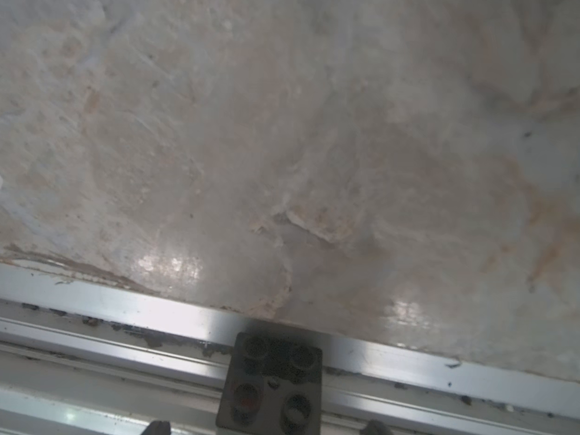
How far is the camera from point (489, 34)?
0.085 metres

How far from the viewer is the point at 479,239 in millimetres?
91

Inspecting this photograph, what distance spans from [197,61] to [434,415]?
127 millimetres

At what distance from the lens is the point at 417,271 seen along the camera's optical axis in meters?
0.093

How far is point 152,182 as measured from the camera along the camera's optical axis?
92 mm

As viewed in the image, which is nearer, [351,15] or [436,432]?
[351,15]

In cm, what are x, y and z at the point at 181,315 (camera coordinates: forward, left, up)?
(10.1, 3.7, -3.1)

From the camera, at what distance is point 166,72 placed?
88 millimetres

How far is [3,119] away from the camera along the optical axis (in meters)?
0.091

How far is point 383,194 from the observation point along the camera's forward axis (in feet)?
0.297

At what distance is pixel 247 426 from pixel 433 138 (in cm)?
9.3

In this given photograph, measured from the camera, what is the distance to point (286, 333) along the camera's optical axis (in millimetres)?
100

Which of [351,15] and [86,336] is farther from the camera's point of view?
[86,336]

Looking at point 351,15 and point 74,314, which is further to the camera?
point 74,314

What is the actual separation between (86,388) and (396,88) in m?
0.139

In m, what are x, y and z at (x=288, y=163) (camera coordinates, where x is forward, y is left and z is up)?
(0.090, 0.001, 0.013)

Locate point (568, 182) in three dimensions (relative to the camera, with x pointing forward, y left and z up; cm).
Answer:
(8.9, -7.1, 0.8)

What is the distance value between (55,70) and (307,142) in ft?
0.243

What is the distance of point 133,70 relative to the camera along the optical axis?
3.48 inches

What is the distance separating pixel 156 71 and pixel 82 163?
0.034 metres

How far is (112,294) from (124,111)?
0.179ft
